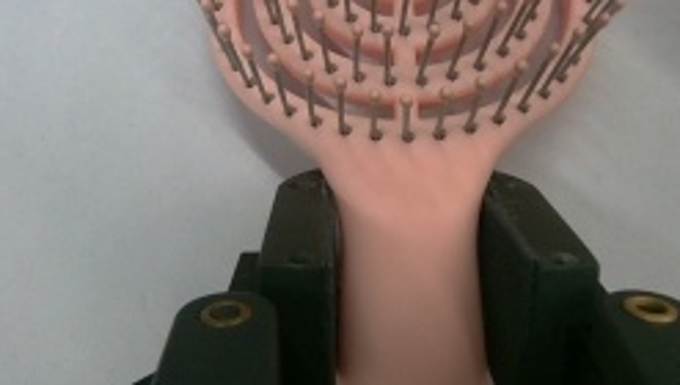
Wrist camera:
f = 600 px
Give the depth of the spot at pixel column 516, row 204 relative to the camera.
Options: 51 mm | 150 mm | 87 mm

87 mm

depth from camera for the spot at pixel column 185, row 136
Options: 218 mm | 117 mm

117 mm

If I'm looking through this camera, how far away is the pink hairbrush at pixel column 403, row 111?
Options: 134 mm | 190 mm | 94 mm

94 mm

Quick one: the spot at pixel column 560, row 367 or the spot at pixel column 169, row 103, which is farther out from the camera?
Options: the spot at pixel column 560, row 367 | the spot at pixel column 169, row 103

the spot at pixel column 169, row 103

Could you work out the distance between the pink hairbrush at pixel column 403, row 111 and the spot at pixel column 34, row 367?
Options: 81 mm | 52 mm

81 mm

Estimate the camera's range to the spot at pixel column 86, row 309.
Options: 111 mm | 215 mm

111 mm

